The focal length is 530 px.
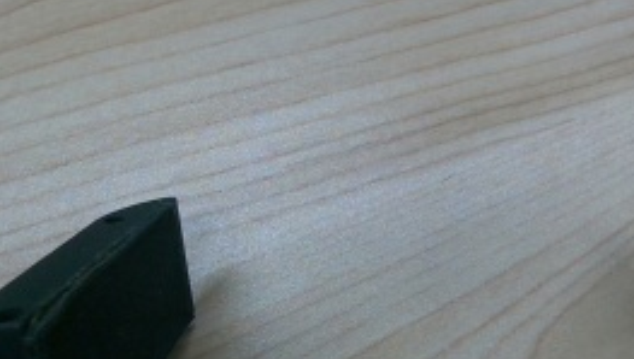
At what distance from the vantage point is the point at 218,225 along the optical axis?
0.394 feet

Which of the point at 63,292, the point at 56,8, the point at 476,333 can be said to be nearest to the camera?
the point at 63,292

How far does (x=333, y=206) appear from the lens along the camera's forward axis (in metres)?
0.119

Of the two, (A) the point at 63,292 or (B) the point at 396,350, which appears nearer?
(A) the point at 63,292

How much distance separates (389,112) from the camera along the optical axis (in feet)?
0.426

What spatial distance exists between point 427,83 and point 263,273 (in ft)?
0.206

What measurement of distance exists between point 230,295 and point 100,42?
82mm

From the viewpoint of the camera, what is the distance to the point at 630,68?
12.8 centimetres

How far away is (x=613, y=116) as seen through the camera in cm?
12.2

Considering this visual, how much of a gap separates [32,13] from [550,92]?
141mm

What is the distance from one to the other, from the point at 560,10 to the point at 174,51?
105mm

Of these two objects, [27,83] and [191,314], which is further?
[27,83]

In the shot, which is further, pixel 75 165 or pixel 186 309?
pixel 75 165

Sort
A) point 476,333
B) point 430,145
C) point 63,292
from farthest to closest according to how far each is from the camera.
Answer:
point 430,145, point 476,333, point 63,292

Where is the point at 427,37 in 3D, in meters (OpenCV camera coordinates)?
(0.030, -0.038, 0.140)

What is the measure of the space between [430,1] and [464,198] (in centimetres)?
6.2

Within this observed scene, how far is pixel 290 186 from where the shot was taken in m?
0.123

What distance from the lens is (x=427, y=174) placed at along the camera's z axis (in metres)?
0.120

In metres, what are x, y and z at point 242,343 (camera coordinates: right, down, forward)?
(-0.015, 0.033, 0.107)

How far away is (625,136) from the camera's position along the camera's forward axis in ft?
0.390

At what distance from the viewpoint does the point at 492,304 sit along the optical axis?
0.340ft

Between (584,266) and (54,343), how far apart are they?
0.097 meters

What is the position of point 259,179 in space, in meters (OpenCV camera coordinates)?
(-0.013, 0.000, 0.125)
